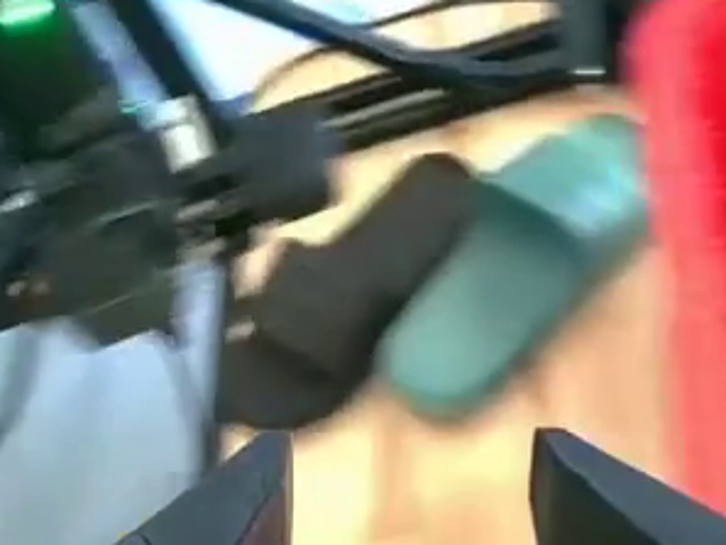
1. i need the depth for the spot at pixel column 360, row 235
(Unit: mm) Number only.
586
2. From the viewpoint of this shot, is the spot at pixel column 174, row 72 under 400 mm away?
no
3. I need the actual distance from the spot at pixel column 360, row 235 to the spot at pixel column 174, row 72, not the on-screen one. (Unit: mm) Number only.
204
4. Which is closest to the camera between the spot at pixel column 512, row 174 and the spot at pixel column 531, row 135?
spot at pixel column 512, row 174
5. Give the range difference of the spot at pixel column 385, row 96 relative to the spot at pixel column 262, row 306. (Unit: mm) Number only.
150
6. Please verify whether the lens is less than 1000 mm from the spot at pixel column 546, row 196.
yes
7. how far between the spot at pixel column 385, row 96 and the spot at pixel column 512, row 174
(Unit: mm) Number only.
207
